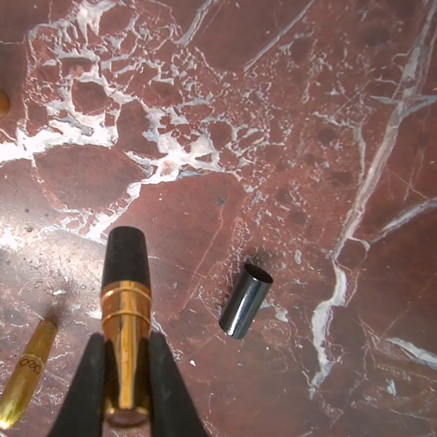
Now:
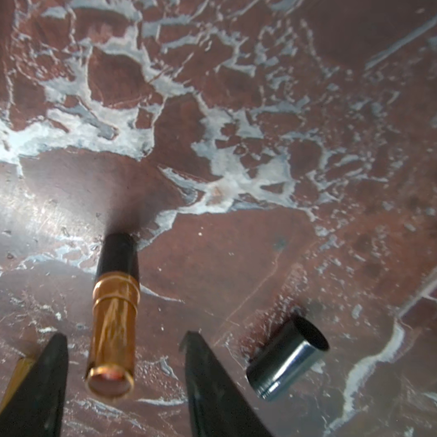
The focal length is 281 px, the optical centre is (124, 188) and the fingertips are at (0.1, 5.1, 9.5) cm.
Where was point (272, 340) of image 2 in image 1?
[234, 288]
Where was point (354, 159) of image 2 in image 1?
[255, 131]
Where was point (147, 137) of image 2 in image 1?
[112, 131]
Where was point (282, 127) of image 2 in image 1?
[200, 114]
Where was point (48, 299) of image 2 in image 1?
[58, 264]
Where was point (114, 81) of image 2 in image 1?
[88, 98]
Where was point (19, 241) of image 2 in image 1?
[36, 217]
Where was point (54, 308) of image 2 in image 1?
[62, 272]
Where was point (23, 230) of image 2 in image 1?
[38, 207]
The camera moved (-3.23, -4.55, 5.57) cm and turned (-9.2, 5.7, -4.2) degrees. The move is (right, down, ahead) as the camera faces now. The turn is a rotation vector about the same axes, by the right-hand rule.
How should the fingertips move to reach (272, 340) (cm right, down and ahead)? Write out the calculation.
Same point in image 1: (234, 288)
Lens distortion: small
Without the rotation = (234, 288) rotated by (9.2, -5.7, 4.2) degrees = (194, 243)
Parallax in y = 243 - 340 = -97 px
Pixels from centre = 243 - 188 = 55 px
Depth = (focal length * move down - pixels from centre * move ahead) / parallax = (281 * (-4.55) - 55 * 5.57) / (-97) = (-1278.55 - 306.35) / (-97) = -1584.9 / (-97) = 16.3 cm
Right of the camera ≈ 8.6 cm
Down from the camera ≈ 8.2 cm
From the fingertips = (right, down, depth) - fingertips = (8.6, 8.2, 16.3) - (0.1, 5.1, 9.5) = (8.5, 3.1, 6.8) cm
Would the fingertips close on that exact spot? no
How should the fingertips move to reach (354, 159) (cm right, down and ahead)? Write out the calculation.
Same point in image 1: (255, 131)
Lens distortion: small
Without the rotation = (255, 131) rotated by (9.2, -5.7, 4.2) degrees = (233, 94)
Parallax in x = 233 - 354 = -121 px
Pixels from centre = 233 - 124 = 109 px
Depth = (focal length * move right - pixels from centre * move ahead) / parallax = (281 * (-3.23) - 109 * 5.57) / (-121) = (-907.63 - 607.13) / (-121) = -1514.76 / (-121) = 12.5 cm
Right of the camera = (x - centre x) * depth / focal length = (354 - 124) * 12.5 / 281 = 10.2 cm
Down from the camera = (y - centre y) * depth / focal length = (159 - 188) * 12.5 / 281 = -1.3 cm
From the fingertips = (right, down, depth) - fingertips = (10.2, -1.3, 12.5) - (0.1, 5.1, 9.5) = (10.1, -6.4, 3.0) cm
Would the fingertips close on that exact spot? no
